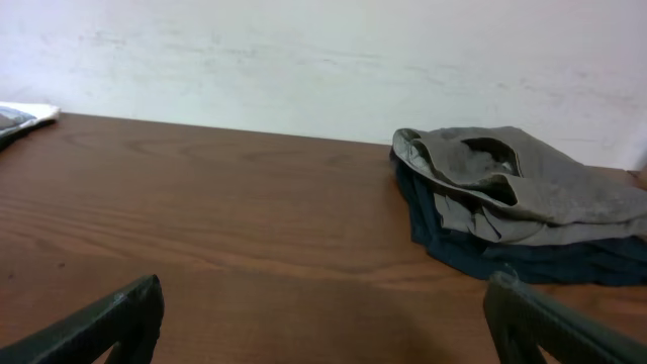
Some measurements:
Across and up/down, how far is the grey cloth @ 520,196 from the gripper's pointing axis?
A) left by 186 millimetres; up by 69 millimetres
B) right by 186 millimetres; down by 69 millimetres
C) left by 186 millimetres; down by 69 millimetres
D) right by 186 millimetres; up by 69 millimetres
B
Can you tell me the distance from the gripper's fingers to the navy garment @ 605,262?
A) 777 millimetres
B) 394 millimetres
B
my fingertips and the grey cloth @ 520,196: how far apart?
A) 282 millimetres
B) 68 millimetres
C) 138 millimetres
A
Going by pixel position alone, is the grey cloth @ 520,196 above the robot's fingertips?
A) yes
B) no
A
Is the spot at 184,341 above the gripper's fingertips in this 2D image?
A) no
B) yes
A
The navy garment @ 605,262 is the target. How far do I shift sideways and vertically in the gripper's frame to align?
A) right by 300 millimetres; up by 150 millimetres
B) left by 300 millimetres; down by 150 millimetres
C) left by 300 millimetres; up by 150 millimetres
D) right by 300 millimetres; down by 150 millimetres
D
